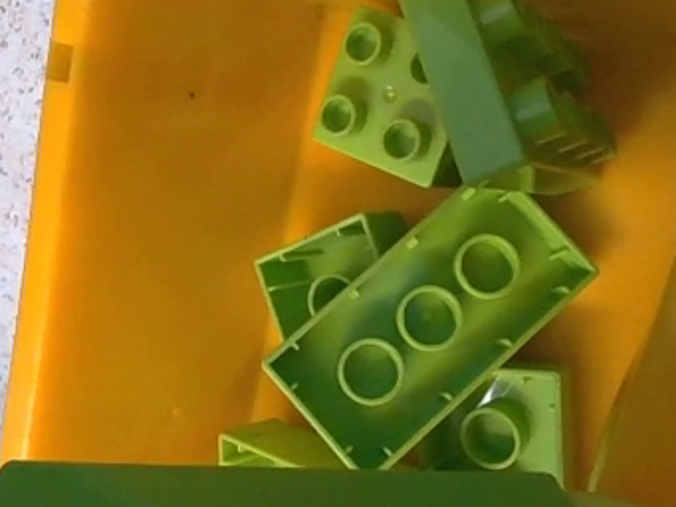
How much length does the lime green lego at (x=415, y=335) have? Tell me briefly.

About 6.2 cm, I think.

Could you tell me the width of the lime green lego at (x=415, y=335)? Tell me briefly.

The lime green lego at (x=415, y=335): about 3.1 cm.

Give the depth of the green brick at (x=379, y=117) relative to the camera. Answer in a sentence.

It's roughly 17.0 cm from the lens.

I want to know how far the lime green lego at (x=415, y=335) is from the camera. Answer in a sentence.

I'd estimate 15.6 cm.

